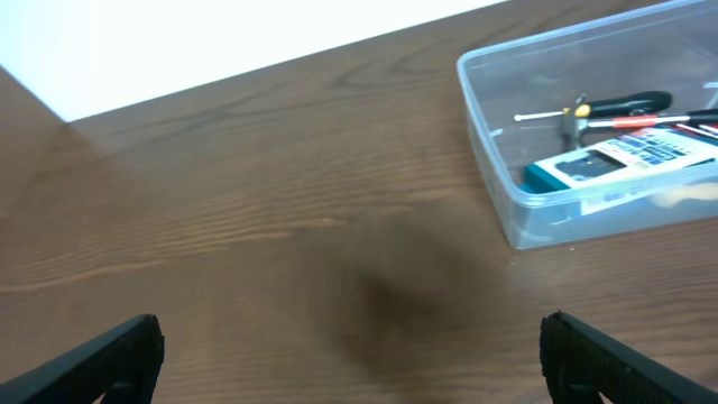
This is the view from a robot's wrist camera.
Query: Lateral offset, tool tip to the yellow-and-black screwdriver at pixel (652, 101) in mm? Digits only. Use signs: + is right.
Result: 296
Query: Up or down, and how much, to bring the fingers in line with the yellow-and-black screwdriver at pixel (652, 101) in the wrist camera picture in mm? Digits only. Positive means up.
Result: 3
Query: Give the two-axis move, ignoring depth, that centers the gripper on the container at pixel (644, 49). [mm] Digits only. Use signs: + is right and up.
Result: (290, 50)
Query: Estimate depth: the yellow-and-black screwdriver at pixel (652, 101). [mm] Digits only.
Result: 367
